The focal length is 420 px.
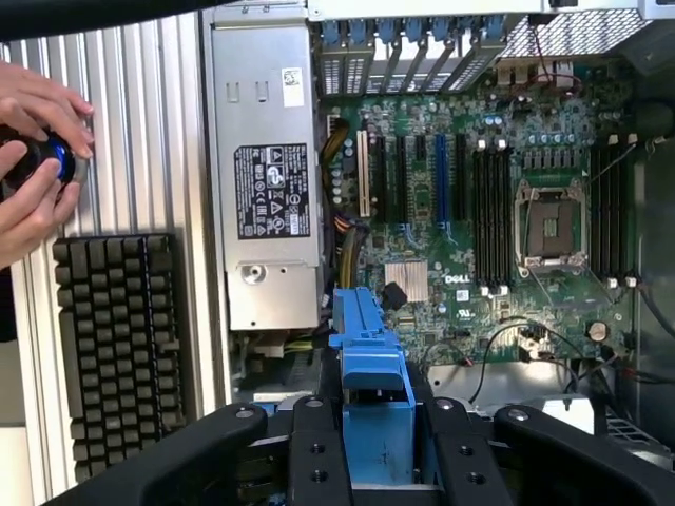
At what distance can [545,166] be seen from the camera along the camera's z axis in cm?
42.9

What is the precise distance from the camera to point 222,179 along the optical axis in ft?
0.942

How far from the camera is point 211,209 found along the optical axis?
0.940 ft

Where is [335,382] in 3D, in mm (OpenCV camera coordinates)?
(0, 39, 130)

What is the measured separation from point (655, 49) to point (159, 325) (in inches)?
20.60

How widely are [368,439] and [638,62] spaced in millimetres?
441

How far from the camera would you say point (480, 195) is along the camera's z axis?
43.5 centimetres

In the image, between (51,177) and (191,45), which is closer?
(51,177)

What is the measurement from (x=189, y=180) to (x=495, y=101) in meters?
0.338

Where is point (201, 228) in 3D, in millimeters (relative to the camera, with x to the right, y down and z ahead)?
(-149, -32, 458)

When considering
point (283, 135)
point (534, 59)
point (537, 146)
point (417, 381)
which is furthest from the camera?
point (537, 146)

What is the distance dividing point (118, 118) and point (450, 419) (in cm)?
48.0

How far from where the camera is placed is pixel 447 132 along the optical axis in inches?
17.07

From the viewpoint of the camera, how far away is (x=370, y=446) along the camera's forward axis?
0.373 ft

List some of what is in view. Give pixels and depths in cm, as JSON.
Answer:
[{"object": "power supply", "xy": [269, 179], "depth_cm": 28.8}, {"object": "black keyboard", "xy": [117, 337], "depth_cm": 44.0}, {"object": "blue carrier", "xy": [364, 349], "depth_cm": 12.9}, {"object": "table", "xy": [128, 138], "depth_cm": 45.4}, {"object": "motherboard", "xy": [475, 190], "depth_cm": 43.5}]

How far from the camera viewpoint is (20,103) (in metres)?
0.400

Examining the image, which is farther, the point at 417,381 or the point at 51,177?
the point at 51,177

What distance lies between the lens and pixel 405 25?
0.302 m
